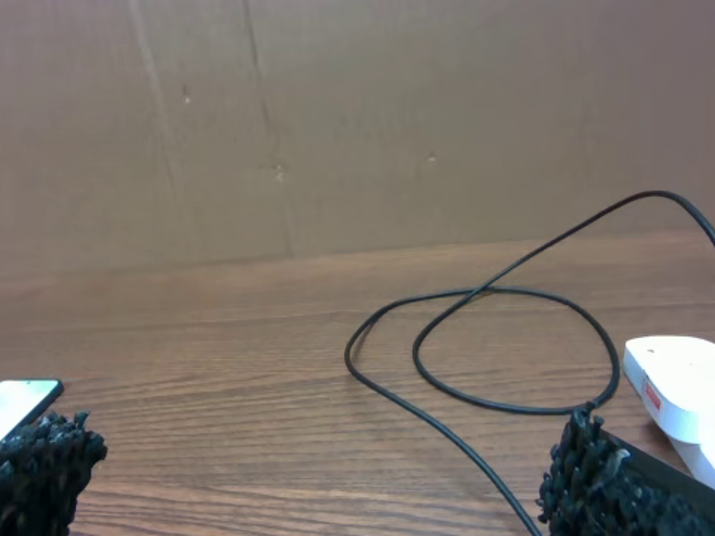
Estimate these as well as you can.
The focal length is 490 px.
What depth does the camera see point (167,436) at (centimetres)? about 37 centimetres
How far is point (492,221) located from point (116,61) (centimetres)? about 50 centimetres
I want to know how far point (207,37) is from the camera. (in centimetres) about 55 centimetres
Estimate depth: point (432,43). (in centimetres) about 53 centimetres
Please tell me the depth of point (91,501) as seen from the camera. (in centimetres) about 32 centimetres
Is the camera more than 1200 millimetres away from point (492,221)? no
